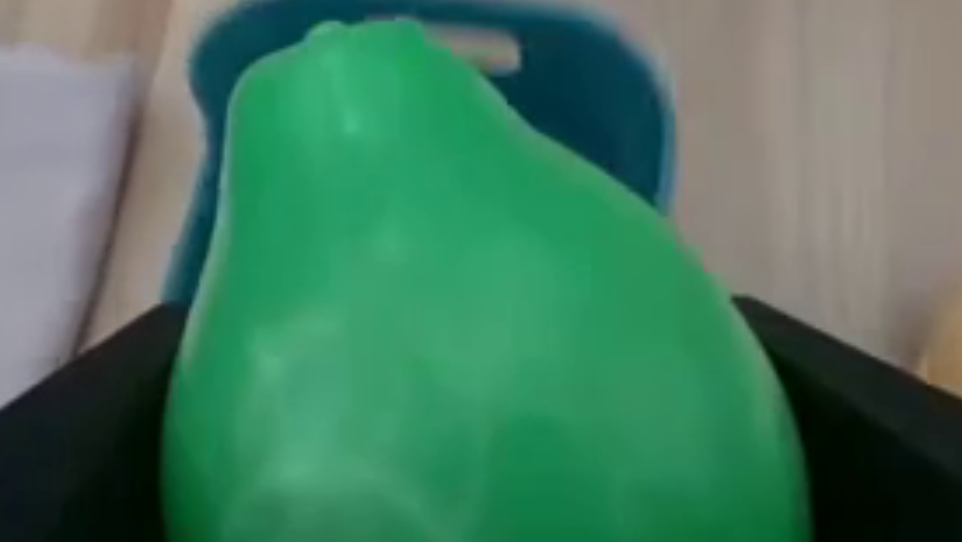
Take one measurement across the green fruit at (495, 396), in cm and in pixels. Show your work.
Actual span ≈ 4.2 cm
Edge pixels: (173, 396), (781, 396)
Apparent span = 781 - 173 = 608 px
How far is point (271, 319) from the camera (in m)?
0.08
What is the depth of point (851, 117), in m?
0.26
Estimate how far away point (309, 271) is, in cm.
7.8
